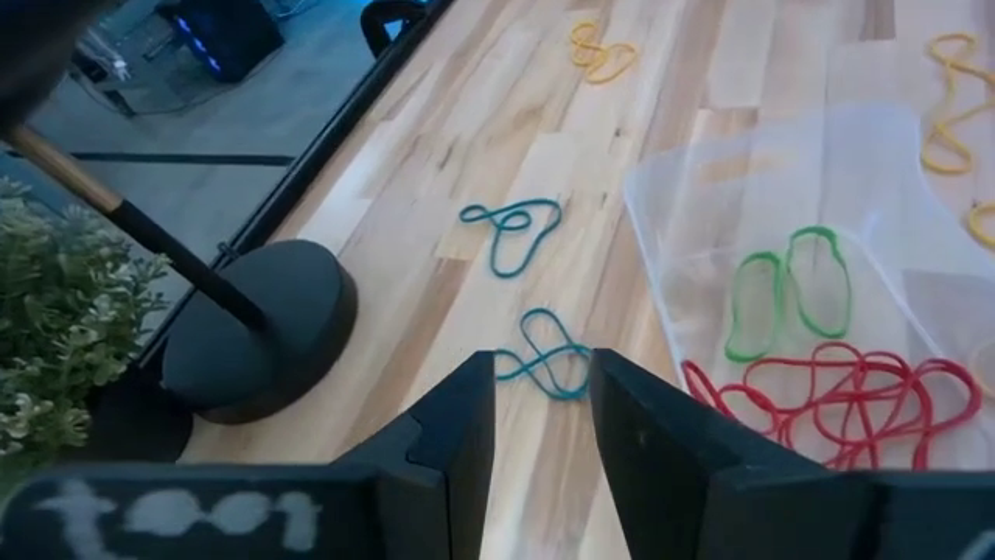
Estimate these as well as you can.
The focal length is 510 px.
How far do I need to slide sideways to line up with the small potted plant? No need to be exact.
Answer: left: 230 mm
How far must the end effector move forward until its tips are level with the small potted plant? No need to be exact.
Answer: 144 mm
